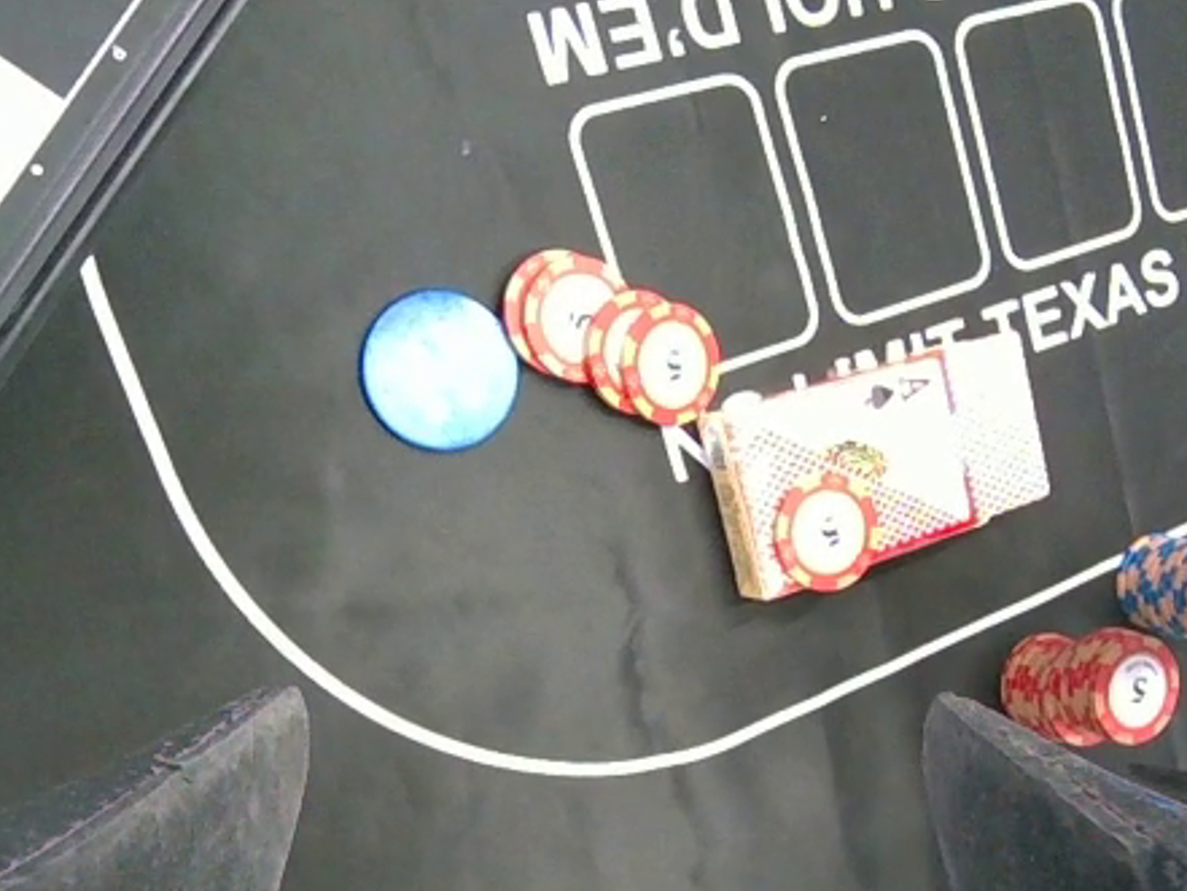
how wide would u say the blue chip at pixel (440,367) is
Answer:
2 inches
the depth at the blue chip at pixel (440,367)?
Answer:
13 inches
